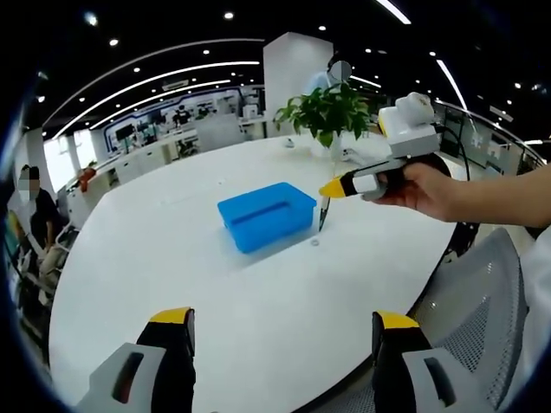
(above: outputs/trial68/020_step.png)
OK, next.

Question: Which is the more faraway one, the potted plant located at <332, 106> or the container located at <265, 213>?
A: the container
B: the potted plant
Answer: B: the potted plant

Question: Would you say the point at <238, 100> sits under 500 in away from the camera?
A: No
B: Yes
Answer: B: Yes

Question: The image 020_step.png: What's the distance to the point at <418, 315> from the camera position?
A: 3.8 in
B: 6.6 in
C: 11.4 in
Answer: B: 6.6 in

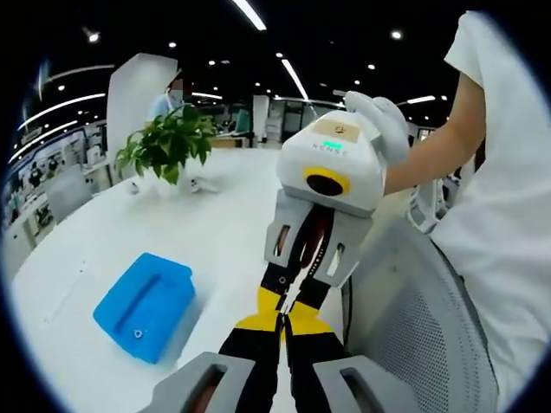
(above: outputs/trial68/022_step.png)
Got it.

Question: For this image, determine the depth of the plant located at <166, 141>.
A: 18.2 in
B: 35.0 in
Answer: A: 18.2 in

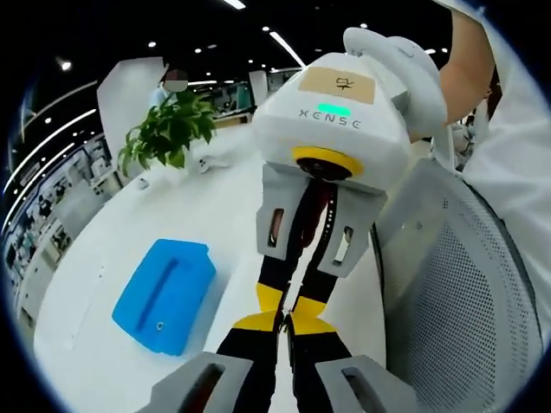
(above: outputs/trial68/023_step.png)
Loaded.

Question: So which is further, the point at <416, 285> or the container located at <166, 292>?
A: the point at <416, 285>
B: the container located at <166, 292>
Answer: B: the container located at <166, 292>

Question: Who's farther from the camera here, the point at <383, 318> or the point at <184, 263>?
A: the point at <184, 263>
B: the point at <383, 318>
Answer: A: the point at <184, 263>

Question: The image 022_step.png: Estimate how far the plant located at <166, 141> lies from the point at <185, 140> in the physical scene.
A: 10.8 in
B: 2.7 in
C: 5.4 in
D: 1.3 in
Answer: B: 2.7 in

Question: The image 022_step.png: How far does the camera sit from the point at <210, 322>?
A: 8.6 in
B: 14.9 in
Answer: A: 8.6 in

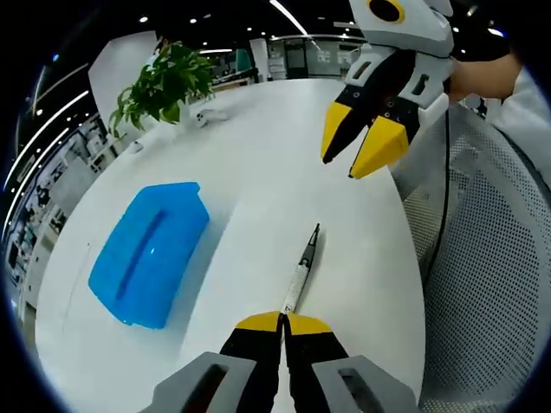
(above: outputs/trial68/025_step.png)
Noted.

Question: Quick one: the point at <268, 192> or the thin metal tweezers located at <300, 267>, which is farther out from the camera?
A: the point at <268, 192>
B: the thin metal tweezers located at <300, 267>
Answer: A: the point at <268, 192>

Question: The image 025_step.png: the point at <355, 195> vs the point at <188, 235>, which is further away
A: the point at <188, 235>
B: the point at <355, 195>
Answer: B: the point at <355, 195>

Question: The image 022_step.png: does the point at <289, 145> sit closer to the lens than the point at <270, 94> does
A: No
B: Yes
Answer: B: Yes

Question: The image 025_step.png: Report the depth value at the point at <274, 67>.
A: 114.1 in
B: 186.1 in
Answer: B: 186.1 in

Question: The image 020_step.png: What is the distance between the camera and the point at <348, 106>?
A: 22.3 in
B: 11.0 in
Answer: A: 22.3 in

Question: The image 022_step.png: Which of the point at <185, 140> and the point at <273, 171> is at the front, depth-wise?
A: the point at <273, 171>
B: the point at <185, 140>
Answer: B: the point at <185, 140>

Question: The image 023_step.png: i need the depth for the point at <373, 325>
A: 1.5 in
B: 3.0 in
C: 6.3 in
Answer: C: 6.3 in

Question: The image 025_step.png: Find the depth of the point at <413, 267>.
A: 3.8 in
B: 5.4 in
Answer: B: 5.4 in

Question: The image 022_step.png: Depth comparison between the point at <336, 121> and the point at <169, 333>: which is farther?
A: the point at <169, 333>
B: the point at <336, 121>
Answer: A: the point at <169, 333>

